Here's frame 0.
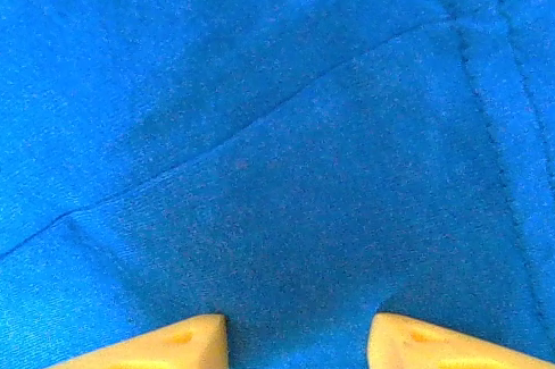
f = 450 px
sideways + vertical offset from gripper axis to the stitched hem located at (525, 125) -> 39 millimetres to the right, 45 millimetres up.
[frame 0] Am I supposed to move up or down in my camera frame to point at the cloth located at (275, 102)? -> Up.
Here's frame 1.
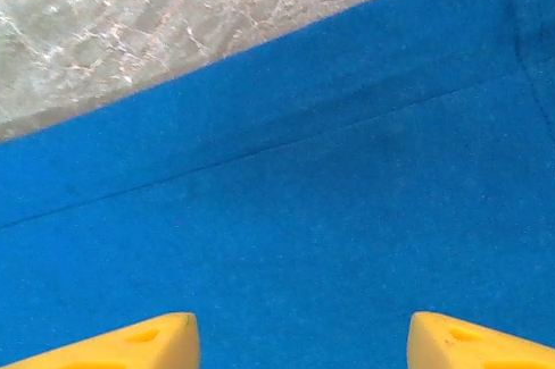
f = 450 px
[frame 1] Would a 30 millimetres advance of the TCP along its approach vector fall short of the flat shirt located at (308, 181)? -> Yes.
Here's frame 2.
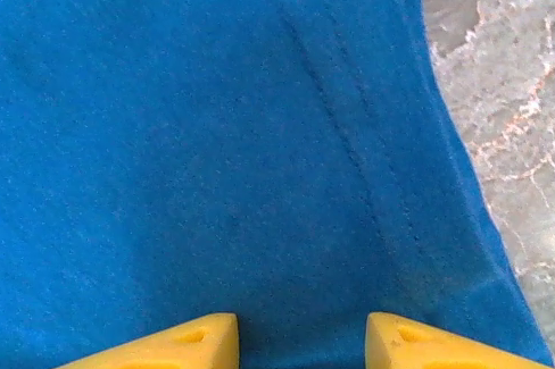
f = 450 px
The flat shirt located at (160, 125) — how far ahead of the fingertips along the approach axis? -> 12 millimetres.
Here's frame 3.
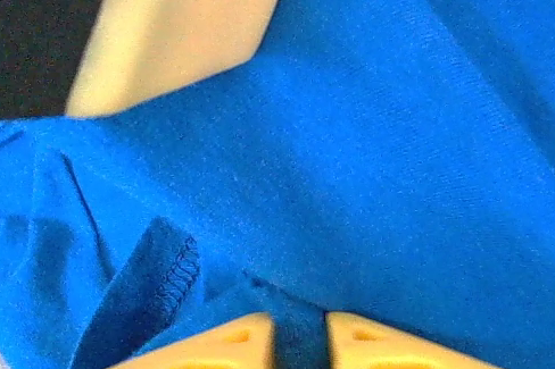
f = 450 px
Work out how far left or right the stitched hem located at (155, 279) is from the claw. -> 39 millimetres to the left.
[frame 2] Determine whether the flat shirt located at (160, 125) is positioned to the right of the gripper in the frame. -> No.
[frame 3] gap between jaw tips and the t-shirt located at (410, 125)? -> 49 millimetres.
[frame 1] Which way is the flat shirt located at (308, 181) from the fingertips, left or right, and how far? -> 2 millimetres to the right.
